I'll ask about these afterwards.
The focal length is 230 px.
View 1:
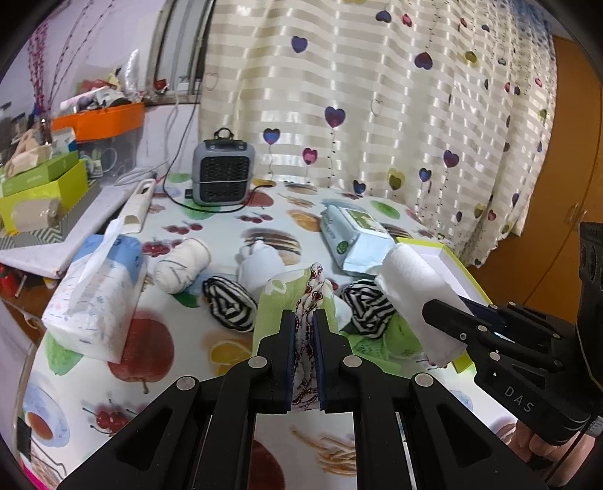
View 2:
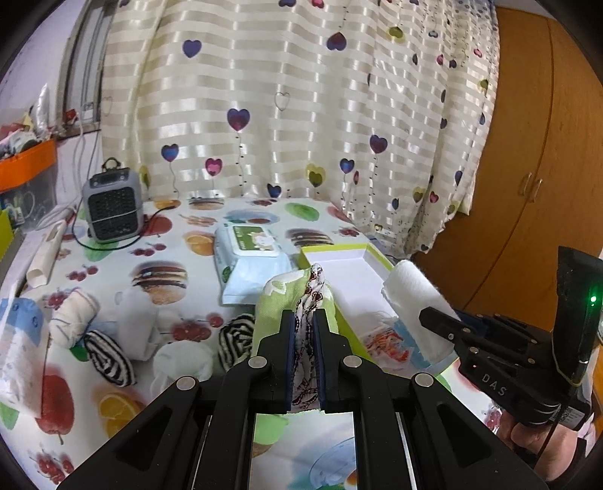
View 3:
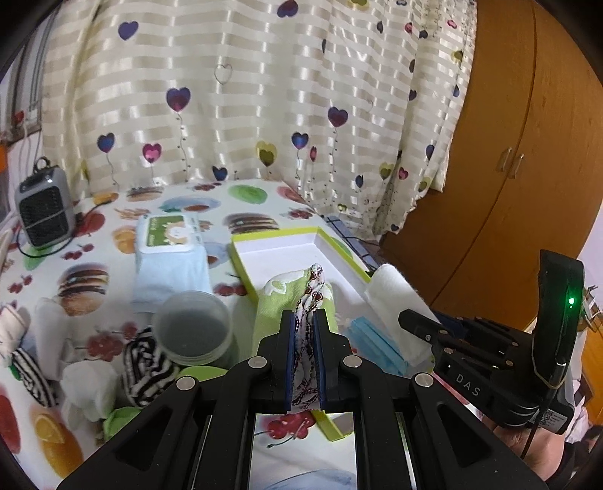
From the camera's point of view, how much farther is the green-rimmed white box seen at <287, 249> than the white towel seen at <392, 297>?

Estimated 6.2 in.

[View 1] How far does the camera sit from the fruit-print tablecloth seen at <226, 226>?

Maybe 15.6 in.

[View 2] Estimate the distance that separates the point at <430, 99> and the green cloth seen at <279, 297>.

roughly 34.2 in

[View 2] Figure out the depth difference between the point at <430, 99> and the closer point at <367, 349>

By about 12.6 in.

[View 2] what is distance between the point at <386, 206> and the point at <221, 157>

Estimated: 24.0 in.

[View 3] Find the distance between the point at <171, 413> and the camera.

It's about 1.9 in away.

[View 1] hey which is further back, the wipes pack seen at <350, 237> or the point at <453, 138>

The point at <453, 138>, it's more distant.

